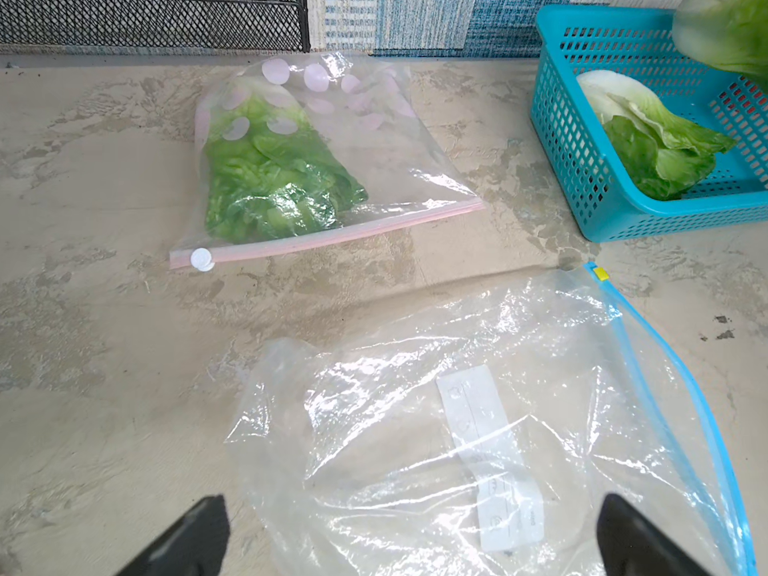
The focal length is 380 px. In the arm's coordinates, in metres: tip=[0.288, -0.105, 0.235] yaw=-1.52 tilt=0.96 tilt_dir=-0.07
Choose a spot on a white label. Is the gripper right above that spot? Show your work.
White label: at (508, 492)
Going straight down, the gripper lands at: (364, 509)
Error right in the image ≈ 0.115 m
Error up in the image ≈ 0.010 m
Image right, in the arm's axes = (cos(yaw), sin(yaw)) = (cos(-1.52), sin(-1.52)) = (0.051, -0.999)
Image up, in the arm's axes = (-sin(yaw), cos(yaw)) = (0.999, 0.051)
Move = error right × image right + error up × image up = 0.115 × (0.051, -0.999) + 0.010 × (0.999, 0.051) = (0.016, -0.114) m
Target = tip + move = (0.288, -0.105) + (0.016, -0.114) = (0.304, -0.219) m
Length of the move = √(0.016² + (-0.114)²) = 0.115 m
Lined up (within 0.02 m)? 0.115 ≥ 0.02, so no
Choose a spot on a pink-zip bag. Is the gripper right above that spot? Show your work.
Pink-zip bag: at (322, 159)
Going straight down, the gripper lands at: (364, 509)
Error right in the image ≈ -0.051 m
Error up in the image ≈ 0.235 m
Image right, in the arm's axes = (cos(yaw), sin(yaw)) = (cos(-1.52), sin(-1.52)) = (0.051, -0.999)
Image up, in the arm's axes = (-sin(yaw), cos(yaw)) = (0.999, 0.051)
Move = error right × image right + error up × image up = -0.051 × (0.051, -0.999) + 0.235 × (0.999, 0.051) = (0.232, 0.063) m
Target = tip + move = (0.288, -0.105) + (0.232, 0.063) = (0.520, -0.042) m
Length of the move = √(0.232² + 0.063²) = 0.240 m
Lined up (within 0.02 m)? 0.240 ≥ 0.02, so no
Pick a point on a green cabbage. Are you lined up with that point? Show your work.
Green cabbage: at (284, 190)
Going straight down, the gripper lands at: (364, 509)
Error right in the image ≈ -0.078 m
Error up in the image ≈ 0.205 m
Image right, in the arm's axes = (cos(yaw), sin(yaw)) = (cos(-1.52), sin(-1.52)) = (0.051, -0.999)
Image up, in the arm's axes = (-sin(yaw), cos(yaw)) = (0.999, 0.051)
Move = error right × image right + error up × image up = -0.078 × (0.051, -0.999) + 0.205 × (0.999, 0.051) = (0.201, 0.088) m
Target = tip + move = (0.288, -0.105) + (0.201, 0.088) = (0.489, -0.017) m
Length of the move = √(0.201² + 0.088²) = 0.219 m
Lined up (within 0.02 m)? 0.219 ≥ 0.02, so no
